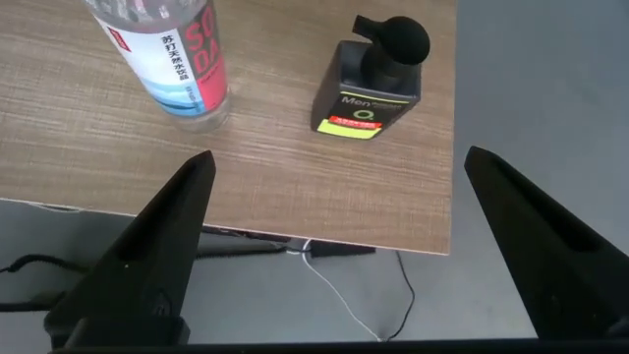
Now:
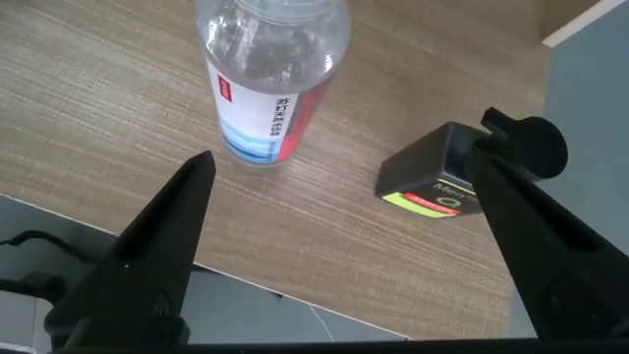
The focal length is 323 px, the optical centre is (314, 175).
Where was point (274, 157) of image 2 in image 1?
[201, 106]
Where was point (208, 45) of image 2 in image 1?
[91, 2]
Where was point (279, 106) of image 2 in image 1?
[168, 45]
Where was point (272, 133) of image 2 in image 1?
[181, 76]
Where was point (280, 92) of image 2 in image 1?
[161, 30]
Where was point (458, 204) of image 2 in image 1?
[372, 114]
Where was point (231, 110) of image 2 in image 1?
[136, 61]
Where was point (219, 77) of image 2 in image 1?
[109, 28]
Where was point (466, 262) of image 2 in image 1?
[405, 171]
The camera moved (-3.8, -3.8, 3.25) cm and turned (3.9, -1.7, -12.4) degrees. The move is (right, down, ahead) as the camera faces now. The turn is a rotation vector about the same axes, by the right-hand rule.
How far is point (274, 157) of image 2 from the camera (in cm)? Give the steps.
Same point in image 1: (201, 106)
Lens distortion: small
Without the rotation = (201, 106) rotated by (-3.9, 1.7, 12.4) degrees = (228, 108)
Parallax in y = 108 - 157 = -49 px
Pixels from centre = 108 - 175 = -67 px
Depth = (focal length * move down - pixels from centre * move ahead) / parallax = (323 * (-3.8) - (-67) * 3.25) / (-49) = (-1227.4 - (-217.75)) / (-49) = -1009.65 / (-49) = 20.6 cm
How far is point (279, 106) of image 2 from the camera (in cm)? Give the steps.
Same point in image 1: (168, 45)
Lens distortion: small
Without the rotation = (168, 45) rotated by (-3.9, 1.7, 12.4) degrees = (211, 45)
Parallax in x = 211 - 279 = -68 px
Pixels from centre = 211 - 314 = -103 px
Depth = (focal length * move right - pixels from centre * move ahead) / parallax = (323 * (-3.8) - (-103) * 3.25) / (-68) = (-1227.4 - (-334.75)) / (-68) = -892.65 / (-68) = 13.1 cm
